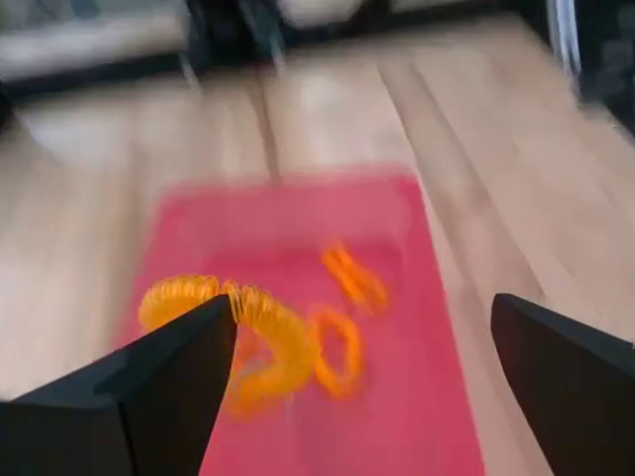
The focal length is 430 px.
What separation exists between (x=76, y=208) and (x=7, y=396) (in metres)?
0.182

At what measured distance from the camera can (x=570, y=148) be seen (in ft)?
1.288

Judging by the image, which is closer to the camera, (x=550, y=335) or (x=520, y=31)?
(x=550, y=335)

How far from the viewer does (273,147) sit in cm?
44.2

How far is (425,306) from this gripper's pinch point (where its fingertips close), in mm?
206

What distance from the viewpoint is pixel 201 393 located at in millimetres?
84

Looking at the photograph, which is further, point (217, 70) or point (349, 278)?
point (217, 70)

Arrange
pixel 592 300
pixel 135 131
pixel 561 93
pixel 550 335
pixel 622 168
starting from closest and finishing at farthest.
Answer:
1. pixel 550 335
2. pixel 592 300
3. pixel 622 168
4. pixel 561 93
5. pixel 135 131

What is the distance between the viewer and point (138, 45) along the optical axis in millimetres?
580

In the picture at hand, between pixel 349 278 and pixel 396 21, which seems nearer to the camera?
pixel 349 278

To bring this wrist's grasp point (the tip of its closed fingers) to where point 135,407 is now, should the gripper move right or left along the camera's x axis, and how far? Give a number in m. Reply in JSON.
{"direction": "left", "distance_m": 0.039}

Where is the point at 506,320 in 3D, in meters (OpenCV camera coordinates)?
(0.044, 0.019, 0.099)

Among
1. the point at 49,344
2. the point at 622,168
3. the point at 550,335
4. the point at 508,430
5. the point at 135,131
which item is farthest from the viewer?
the point at 135,131

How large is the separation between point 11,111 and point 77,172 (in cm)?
14.7

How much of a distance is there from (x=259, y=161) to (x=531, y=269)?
265mm

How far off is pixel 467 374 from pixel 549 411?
206mm

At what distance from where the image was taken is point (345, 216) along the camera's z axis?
33.4 centimetres

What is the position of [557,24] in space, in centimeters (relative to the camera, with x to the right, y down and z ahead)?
(27.3, -24.3, 47.7)

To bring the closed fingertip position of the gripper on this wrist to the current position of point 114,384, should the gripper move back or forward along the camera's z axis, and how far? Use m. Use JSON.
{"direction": "back", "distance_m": 0.046}

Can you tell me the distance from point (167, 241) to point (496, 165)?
0.292 metres

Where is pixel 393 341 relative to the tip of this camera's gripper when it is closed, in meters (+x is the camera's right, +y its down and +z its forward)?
(0.040, 0.052, 0.186)

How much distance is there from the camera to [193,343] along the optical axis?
8.0 centimetres

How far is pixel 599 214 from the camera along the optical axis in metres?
0.342

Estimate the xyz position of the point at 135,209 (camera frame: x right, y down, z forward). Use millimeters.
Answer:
(-172, -27, 409)

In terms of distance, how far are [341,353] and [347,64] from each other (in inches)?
14.75

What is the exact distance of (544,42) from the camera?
1.660 feet

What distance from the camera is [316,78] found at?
512 mm
